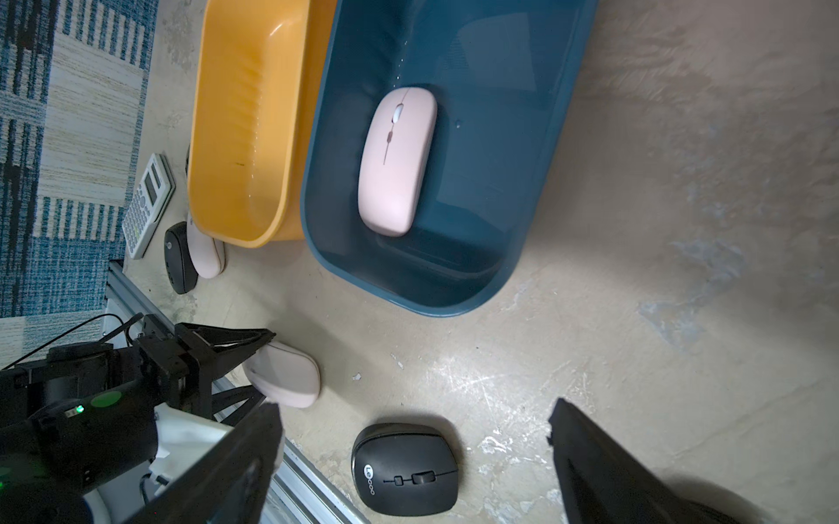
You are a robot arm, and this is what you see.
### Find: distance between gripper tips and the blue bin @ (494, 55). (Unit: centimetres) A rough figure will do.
about 23 centimetres

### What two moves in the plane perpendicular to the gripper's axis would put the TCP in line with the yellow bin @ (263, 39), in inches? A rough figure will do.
7 inches to the left, 6 inches up

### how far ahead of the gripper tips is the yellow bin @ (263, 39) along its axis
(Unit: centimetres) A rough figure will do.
about 34 centimetres

